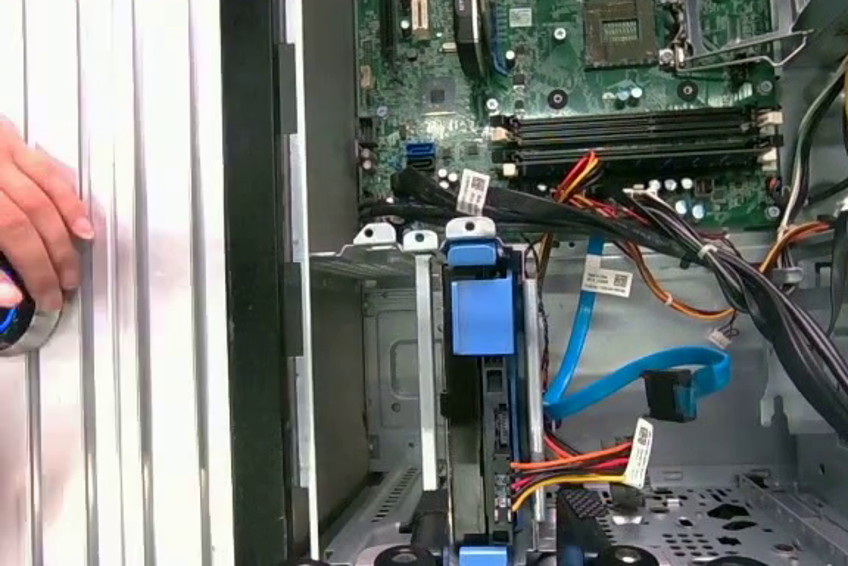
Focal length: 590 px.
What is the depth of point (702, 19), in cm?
33.5
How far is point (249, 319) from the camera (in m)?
0.193
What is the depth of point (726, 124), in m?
0.326
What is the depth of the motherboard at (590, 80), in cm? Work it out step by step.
Real span ≈ 24.3 cm
Opposite edges: (358, 80), (776, 80)
Span in pixels = 776 - 358 = 418 px
Distance = focal length · real span / span in pixels = 590 · 24.3 / 418 = 34.3 cm
